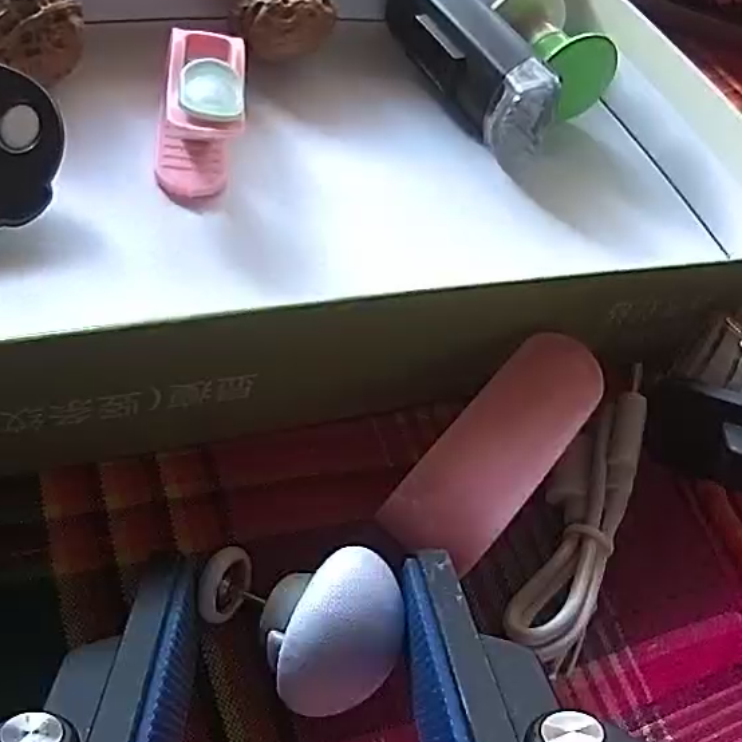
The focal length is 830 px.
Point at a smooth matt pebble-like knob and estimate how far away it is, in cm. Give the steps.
Pixel: (336, 635)
Edge pixels: (271, 665), (400, 600)
Span in pixels = sqrt((400 - 271)^2 + (665 - 600)^2) = 144 px
Real span: about 2.0 cm
Depth = focal length * real span / span in pixels = 830 * 2.0 / 144 = 11.5 cm
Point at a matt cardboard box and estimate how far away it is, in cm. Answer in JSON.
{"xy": [162, 378], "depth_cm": 12.4}
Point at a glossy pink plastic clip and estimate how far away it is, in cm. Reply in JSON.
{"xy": [196, 113], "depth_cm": 16.7}
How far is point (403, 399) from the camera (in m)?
0.15
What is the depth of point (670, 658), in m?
0.14
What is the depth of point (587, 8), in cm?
25.0
